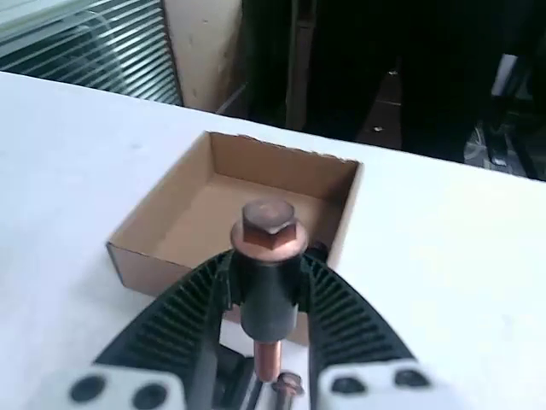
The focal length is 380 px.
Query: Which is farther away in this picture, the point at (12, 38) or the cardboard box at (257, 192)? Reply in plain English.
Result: Of the point at (12, 38) and the cardboard box at (257, 192), the more distant from the viewpoint is the point at (12, 38).
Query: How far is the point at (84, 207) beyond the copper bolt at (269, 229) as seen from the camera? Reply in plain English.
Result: Along the optical axis, the point at (84, 207) lies beyond the copper bolt at (269, 229) by 9.8 in.
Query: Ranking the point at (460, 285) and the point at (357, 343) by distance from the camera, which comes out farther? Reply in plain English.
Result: Of the point at (460, 285) and the point at (357, 343), the one with the larger depth is the point at (460, 285).
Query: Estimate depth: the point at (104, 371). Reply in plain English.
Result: The distance from the camera to the point at (104, 371) is 3.0 in.
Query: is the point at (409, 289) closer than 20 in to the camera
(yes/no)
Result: Yes.
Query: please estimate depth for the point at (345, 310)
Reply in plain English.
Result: The camera is separated from the point at (345, 310) by 4.0 in.
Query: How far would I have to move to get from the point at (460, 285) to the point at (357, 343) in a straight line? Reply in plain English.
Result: A string stretched from the point at (460, 285) to the point at (357, 343) would measure 9.7 in.
